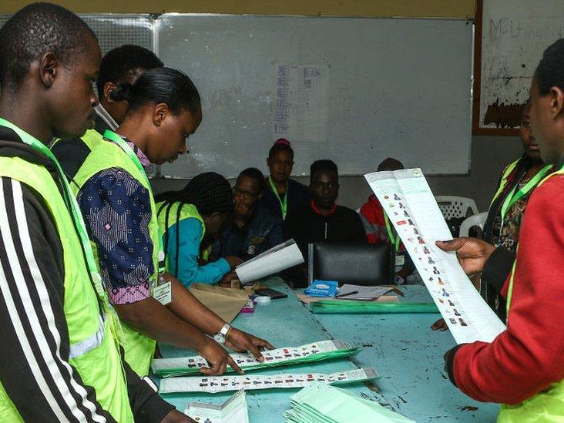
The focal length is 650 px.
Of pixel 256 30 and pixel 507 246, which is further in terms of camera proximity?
pixel 256 30

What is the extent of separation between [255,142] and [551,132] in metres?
4.00

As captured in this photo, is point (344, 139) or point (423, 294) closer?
point (423, 294)

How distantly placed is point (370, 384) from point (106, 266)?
748mm

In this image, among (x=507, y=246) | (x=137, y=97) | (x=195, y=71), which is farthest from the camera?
(x=195, y=71)

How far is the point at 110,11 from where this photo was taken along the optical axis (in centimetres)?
479

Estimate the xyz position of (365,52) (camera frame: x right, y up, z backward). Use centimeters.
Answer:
(65, 124, -505)

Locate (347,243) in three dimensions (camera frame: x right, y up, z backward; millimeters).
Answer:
(343, -166, -3414)

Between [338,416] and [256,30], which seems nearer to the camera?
[338,416]

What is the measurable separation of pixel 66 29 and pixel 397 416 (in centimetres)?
99

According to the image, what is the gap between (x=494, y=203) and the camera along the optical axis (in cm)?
236

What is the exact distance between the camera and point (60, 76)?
3.48ft

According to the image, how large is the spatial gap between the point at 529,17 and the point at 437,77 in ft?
2.94

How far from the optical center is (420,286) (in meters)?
3.02

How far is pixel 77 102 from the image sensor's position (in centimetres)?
109

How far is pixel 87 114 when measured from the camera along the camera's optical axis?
112 centimetres

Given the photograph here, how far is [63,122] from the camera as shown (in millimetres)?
1089

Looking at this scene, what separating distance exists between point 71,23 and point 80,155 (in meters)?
1.00

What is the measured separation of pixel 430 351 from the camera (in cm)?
200

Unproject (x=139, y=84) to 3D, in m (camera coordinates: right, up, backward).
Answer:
(-0.35, 0.32, -1.63)

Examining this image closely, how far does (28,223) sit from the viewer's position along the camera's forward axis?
92 centimetres

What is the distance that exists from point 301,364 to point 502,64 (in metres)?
4.11

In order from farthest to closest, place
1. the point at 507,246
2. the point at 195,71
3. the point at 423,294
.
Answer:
the point at 195,71 → the point at 423,294 → the point at 507,246
